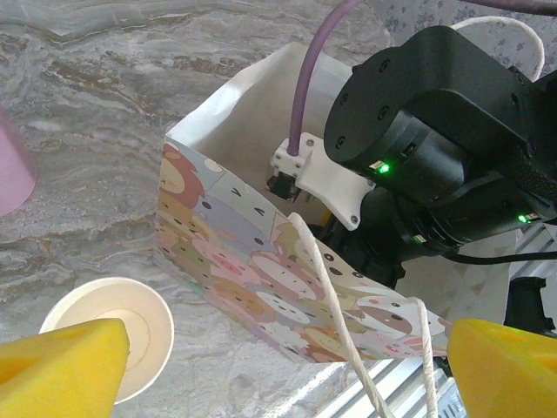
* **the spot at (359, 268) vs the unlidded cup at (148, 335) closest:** the spot at (359, 268)
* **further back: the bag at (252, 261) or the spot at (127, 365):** the spot at (127, 365)
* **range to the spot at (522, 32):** 61 cm
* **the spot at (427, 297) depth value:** 31 cm
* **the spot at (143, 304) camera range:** 31 cm
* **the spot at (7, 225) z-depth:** 35 cm
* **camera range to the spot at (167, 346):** 26 cm
